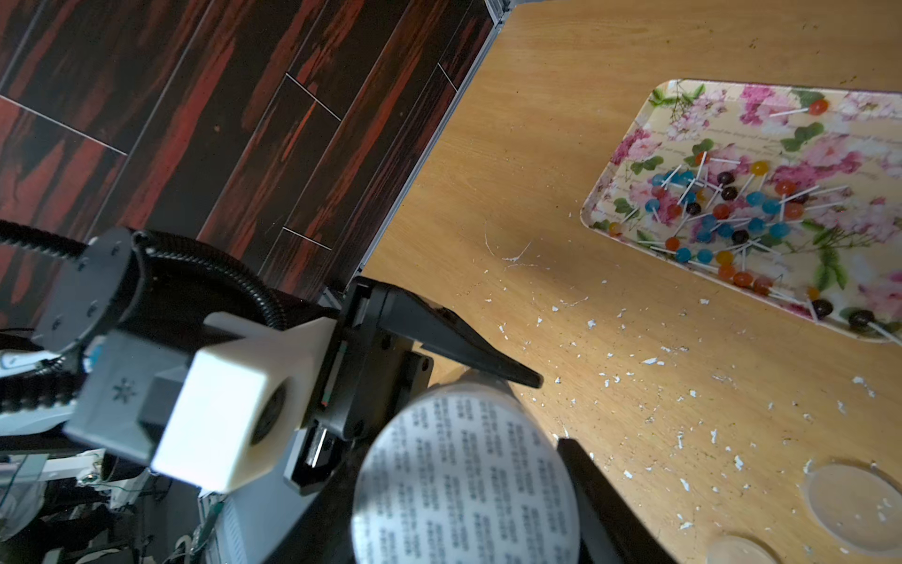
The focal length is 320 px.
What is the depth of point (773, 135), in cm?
34.3
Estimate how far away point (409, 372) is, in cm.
19.0
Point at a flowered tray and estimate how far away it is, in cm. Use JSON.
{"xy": [825, 261], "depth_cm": 29.3}
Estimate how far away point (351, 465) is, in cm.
8.6
